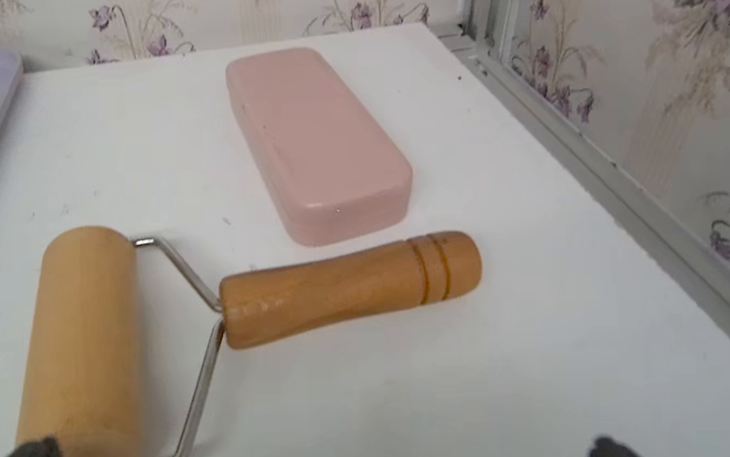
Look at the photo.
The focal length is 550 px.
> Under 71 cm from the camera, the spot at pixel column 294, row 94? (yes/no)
yes
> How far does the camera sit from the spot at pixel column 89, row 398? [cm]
The spot at pixel column 89, row 398 sits about 17.8 cm away.
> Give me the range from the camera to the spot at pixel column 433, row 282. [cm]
24.8 cm from the camera.
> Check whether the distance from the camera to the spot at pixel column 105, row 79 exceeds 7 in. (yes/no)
yes
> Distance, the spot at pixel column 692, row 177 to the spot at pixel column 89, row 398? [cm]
roughly 37.0 cm
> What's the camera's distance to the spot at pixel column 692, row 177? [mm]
376 mm, roughly.
